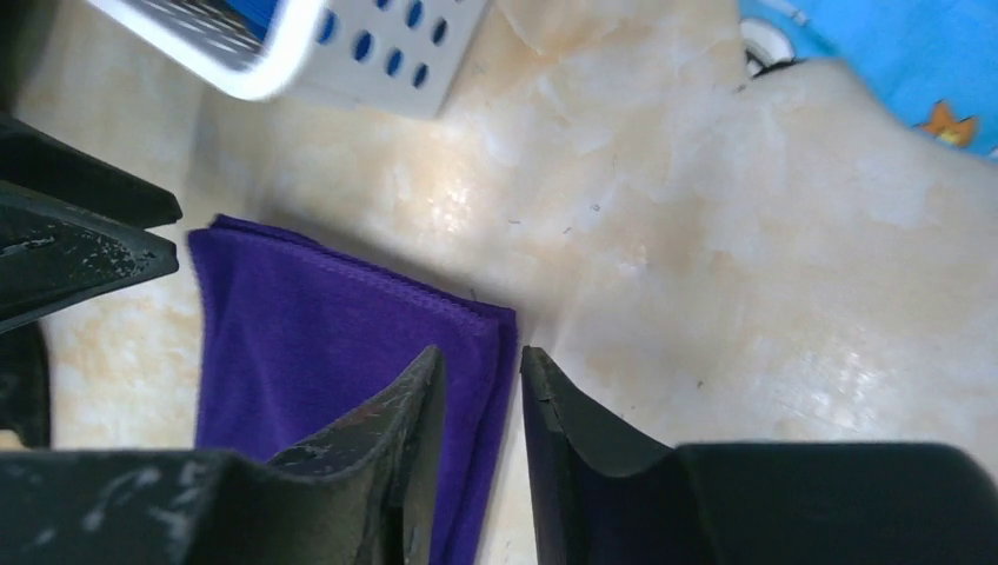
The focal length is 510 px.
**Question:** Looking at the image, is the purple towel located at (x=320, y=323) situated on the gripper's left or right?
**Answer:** Left.

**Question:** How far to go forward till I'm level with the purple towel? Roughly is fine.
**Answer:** 4 cm.

